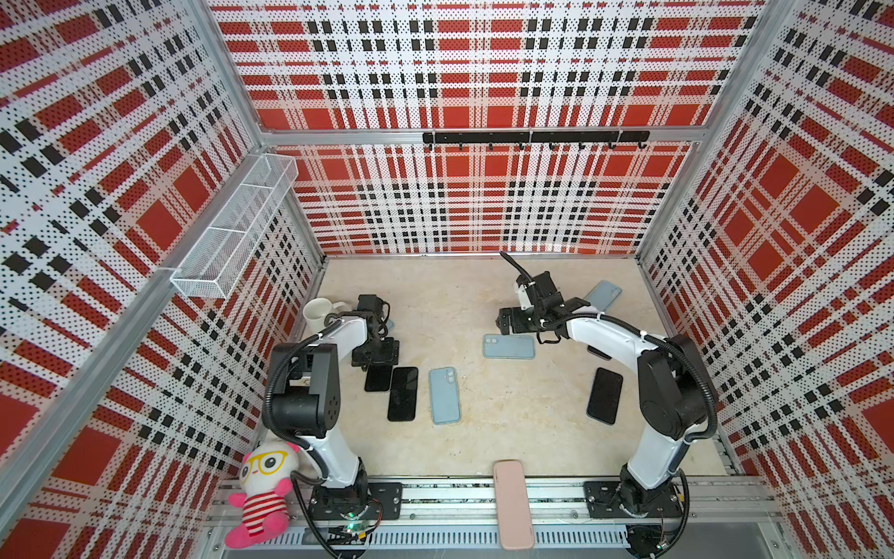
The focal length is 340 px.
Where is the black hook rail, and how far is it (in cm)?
(610, 138), 89.9 cm
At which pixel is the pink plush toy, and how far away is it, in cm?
(262, 502), 69.6 cm
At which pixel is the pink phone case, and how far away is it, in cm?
(513, 508), 72.4 cm
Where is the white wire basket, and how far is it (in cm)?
(209, 268), 69.5 cm
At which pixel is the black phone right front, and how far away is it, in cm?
(599, 402), 90.4 cm
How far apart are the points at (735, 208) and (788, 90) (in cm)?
25.3
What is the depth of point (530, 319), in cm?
80.1
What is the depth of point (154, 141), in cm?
62.2
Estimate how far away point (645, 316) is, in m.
1.06
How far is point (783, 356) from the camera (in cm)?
72.1
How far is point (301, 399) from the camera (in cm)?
49.0
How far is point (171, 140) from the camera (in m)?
0.66
